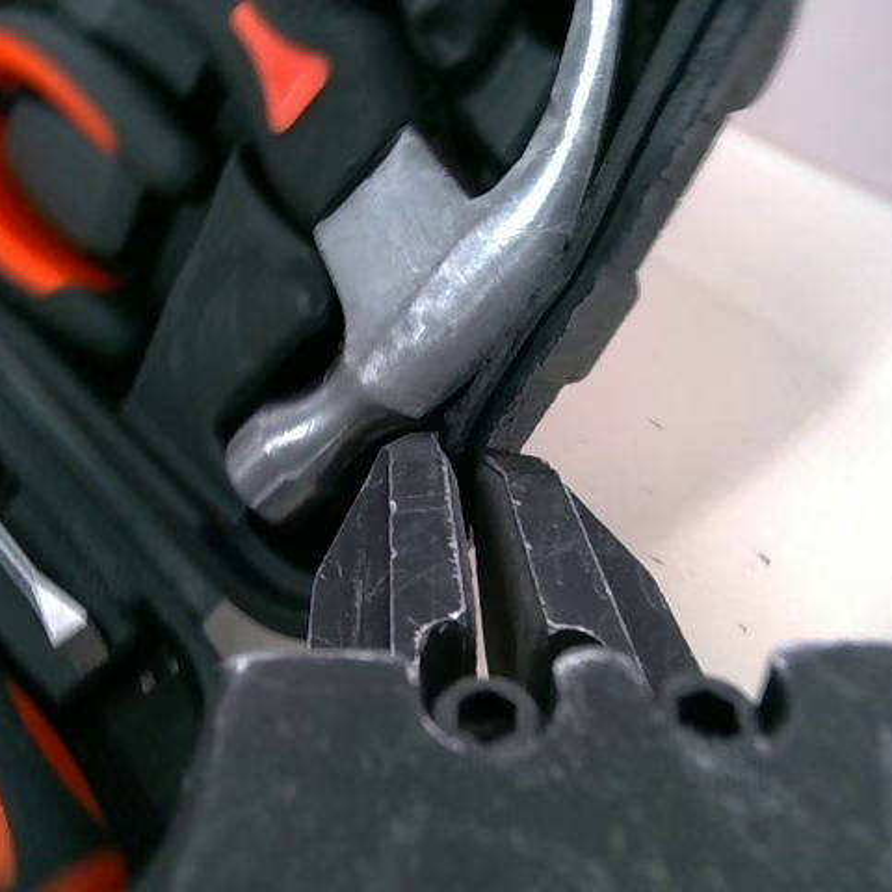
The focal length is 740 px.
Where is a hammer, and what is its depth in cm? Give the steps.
Pixel: (433, 300)
Endpoints: (235, 486), (617, 61)
Apparent size = √((617 − 235)² + (486 − 61)²) = 571 px
Physical size ≈ 8.4 cm
Depth = focal length × physical size ÷ apparent size = 740 × 8.4 ÷ 571 = 10.9 cm
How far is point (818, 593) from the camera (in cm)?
14.7
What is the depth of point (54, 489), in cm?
14.9
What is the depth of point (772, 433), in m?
0.163
